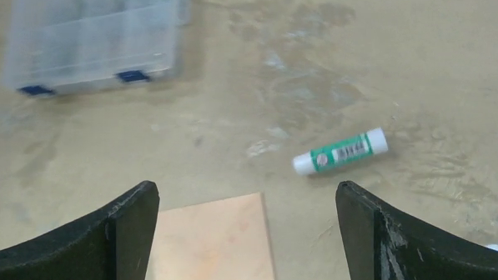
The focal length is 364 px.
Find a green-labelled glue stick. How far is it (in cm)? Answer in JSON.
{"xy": [339, 151], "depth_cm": 30.1}
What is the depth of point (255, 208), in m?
0.327
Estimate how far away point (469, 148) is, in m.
0.295
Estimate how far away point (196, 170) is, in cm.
35.1
